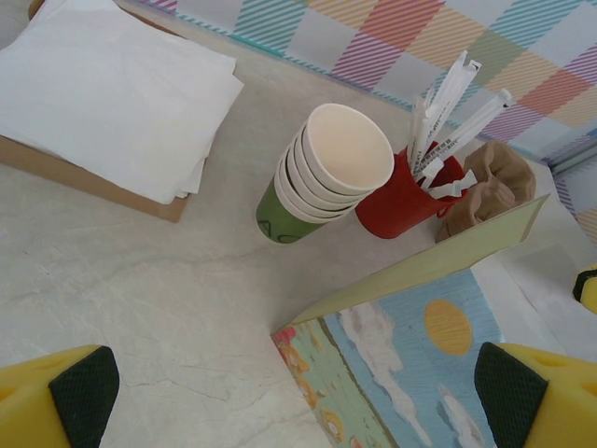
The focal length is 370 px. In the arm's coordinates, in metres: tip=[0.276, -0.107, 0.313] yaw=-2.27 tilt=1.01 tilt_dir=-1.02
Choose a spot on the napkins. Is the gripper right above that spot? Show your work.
Napkins: at (103, 93)
Spot straight below the gripper: (152, 400)
Gap right in the image ≈ -0.098 m
Gap up in the image ≈ 0.270 m
Image right, in the arm's axes = (cos(yaw), sin(yaw)) = (cos(-2.27), sin(-2.27)) = (-0.644, -0.765)
Image up, in the arm's axes = (-sin(yaw), cos(yaw)) = (0.765, -0.644)
Move = gap right × image right + gap up × image up = -0.098 × (-0.644, -0.765) + 0.270 × (0.765, -0.644) = (0.270, -0.099) m
New position = tip + move = (0.276, -0.107) + (0.270, -0.099) = (0.546, -0.206) m
Distance to move = √(0.270² + (-0.099)²) = 0.288 m
Lined up (within 0.02 m)? 0.288 ≥ 0.02, so no
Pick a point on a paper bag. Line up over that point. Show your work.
Paper bag: at (410, 355)
Spot straight below the gripper: (152, 400)
Gap right in the image ≈ 0.121 m
Gap up in the image ≈ 0.019 m
Image right, in the arm's axes = (cos(yaw), sin(yaw)) = (cos(-2.27), sin(-2.27)) = (-0.644, -0.765)
Image up, in the arm's axes = (-sin(yaw), cos(yaw)) = (0.765, -0.644)
Move = gap right × image right + gap up × image up = 0.121 × (-0.644, -0.765) + 0.019 × (0.765, -0.644) = (-0.063, -0.105) m
New position = tip + move = (0.276, -0.107) + (-0.063, -0.105) = (0.213, -0.212) m
Distance to move = √((-0.063)² + (-0.105)²) = 0.122 m
Already lined up (within 0.02 m)? 0.122 ≥ 0.02, so no
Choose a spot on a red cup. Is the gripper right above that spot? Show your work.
Red cup: at (396, 201)
Spot straight below the gripper: (152, 400)
Gap right in the image ≈ 0.243 m
Gap up in the image ≈ 0.222 m
Image right, in the arm's axes = (cos(yaw), sin(yaw)) = (cos(-2.27), sin(-2.27)) = (-0.644, -0.765)
Image up, in the arm's axes = (-sin(yaw), cos(yaw)) = (0.765, -0.644)
Move = gap right × image right + gap up × image up = 0.243 × (-0.644, -0.765) + 0.222 × (0.765, -0.644) = (0.013, -0.329) m
New position = tip + move = (0.276, -0.107) + (0.013, -0.329) = (0.289, -0.436) m
Distance to move = √(0.013² + (-0.329)²) = 0.329 m
Lined up (within 0.02 m)? 0.329 ≥ 0.02, so no
